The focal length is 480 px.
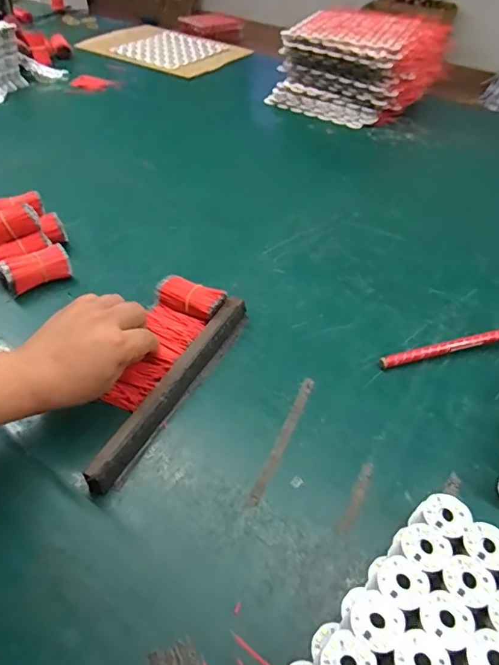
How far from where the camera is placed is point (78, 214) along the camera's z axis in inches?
25.75

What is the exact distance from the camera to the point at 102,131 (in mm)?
843

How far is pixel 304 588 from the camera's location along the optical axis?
33.5 centimetres

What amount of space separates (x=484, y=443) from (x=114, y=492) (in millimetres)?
319

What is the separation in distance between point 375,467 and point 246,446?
0.356 feet

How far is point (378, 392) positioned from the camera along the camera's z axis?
461 millimetres

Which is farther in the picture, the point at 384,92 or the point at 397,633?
the point at 384,92

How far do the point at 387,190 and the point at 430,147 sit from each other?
20.5 centimetres

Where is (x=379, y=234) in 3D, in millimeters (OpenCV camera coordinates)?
(175, -133, 649)

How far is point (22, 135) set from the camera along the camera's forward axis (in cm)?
82.4

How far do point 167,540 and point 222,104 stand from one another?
2.874 feet

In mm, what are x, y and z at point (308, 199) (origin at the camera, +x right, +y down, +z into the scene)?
(88, -200, 722)

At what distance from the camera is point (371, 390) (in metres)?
0.462

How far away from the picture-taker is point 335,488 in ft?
1.273

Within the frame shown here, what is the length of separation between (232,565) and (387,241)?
45.1 centimetres

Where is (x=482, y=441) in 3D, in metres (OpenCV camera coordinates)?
(0.206, 0.096, 0.427)

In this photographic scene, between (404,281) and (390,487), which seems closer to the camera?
(390,487)

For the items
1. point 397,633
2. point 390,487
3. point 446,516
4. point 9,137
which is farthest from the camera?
point 9,137

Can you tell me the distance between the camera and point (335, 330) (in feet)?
1.687

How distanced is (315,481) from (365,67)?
2.538 feet

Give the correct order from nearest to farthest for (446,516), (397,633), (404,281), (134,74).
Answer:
(397,633), (446,516), (404,281), (134,74)

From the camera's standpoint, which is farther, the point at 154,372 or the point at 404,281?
the point at 404,281

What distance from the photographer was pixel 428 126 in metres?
0.921
